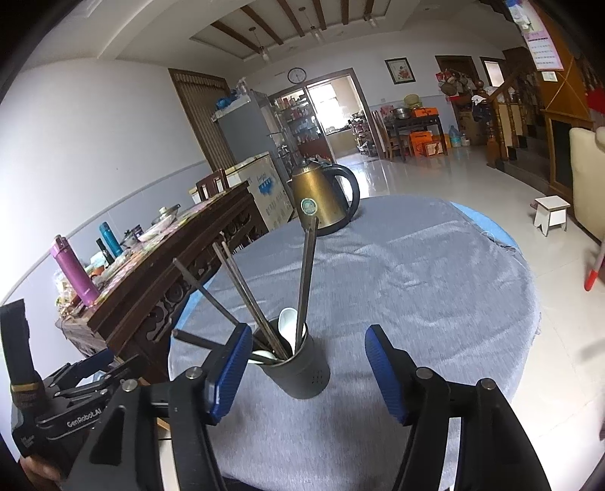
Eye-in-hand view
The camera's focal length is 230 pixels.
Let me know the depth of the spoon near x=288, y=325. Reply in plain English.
Its depth is about 0.25 m.
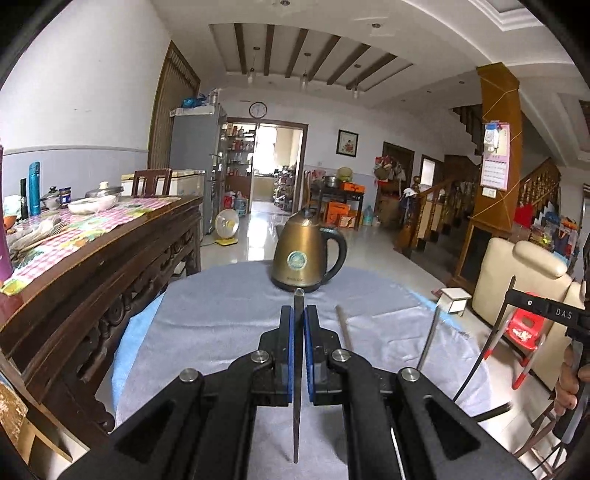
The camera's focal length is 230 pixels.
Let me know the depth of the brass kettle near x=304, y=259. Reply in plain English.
Its depth is about 0.62 m.
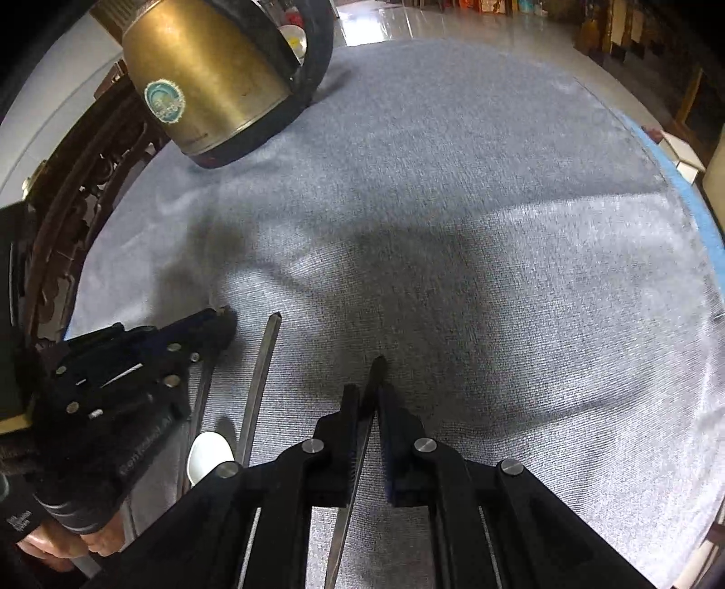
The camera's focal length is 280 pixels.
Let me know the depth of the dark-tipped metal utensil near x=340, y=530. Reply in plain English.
Its depth is about 0.11 m.
